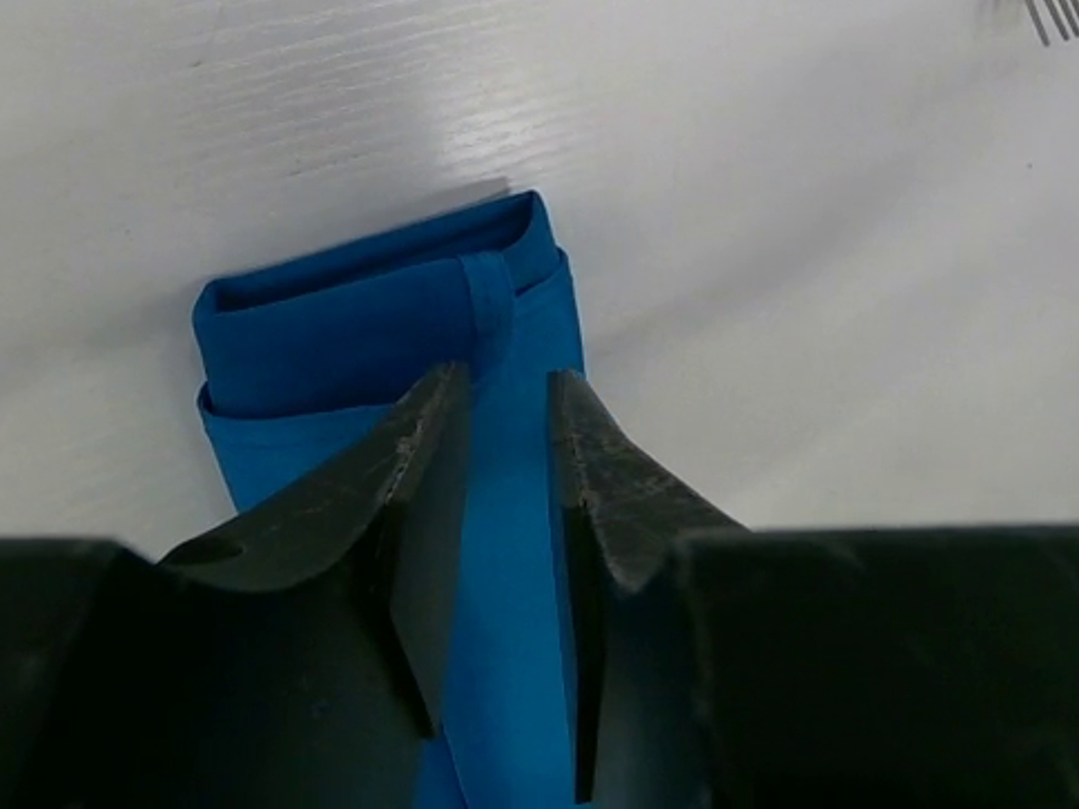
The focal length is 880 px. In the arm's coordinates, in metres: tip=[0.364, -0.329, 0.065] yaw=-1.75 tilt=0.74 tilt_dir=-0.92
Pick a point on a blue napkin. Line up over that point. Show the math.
Blue napkin: pixel (313, 342)
Where the gripper would land: (434, 325)
Error right in the image ~ -0.023 m
Error up in the image ~ 0.001 m
Image right, in the arm's axes = (cos(yaw), sin(yaw)) = (cos(-1.75), sin(-1.75)) = (-0.178, -0.984)
Image up, in the arm's axes = (-sin(yaw), cos(yaw)) = (0.984, -0.178)
Move = error right * image right + error up * image up = -0.023 * (-0.178, -0.984) + 0.001 * (0.984, -0.178) = (0.005, 0.022) m
New position = tip + move = (0.364, -0.329) + (0.005, 0.022) = (0.369, -0.307) m
Length of the move = sqrt(0.005**2 + 0.022**2) = 0.023 m
Lined up already (within 0.02 m)? 0.023 >= 0.02, so no
